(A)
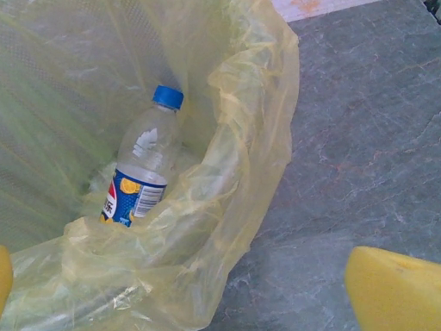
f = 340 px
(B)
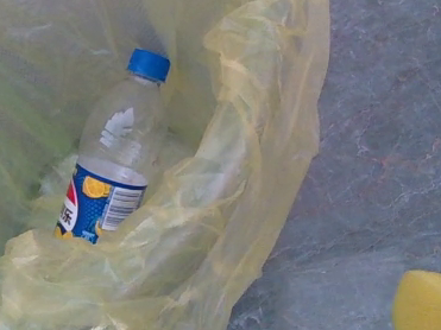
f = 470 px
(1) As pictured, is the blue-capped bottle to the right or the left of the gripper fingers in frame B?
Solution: Left
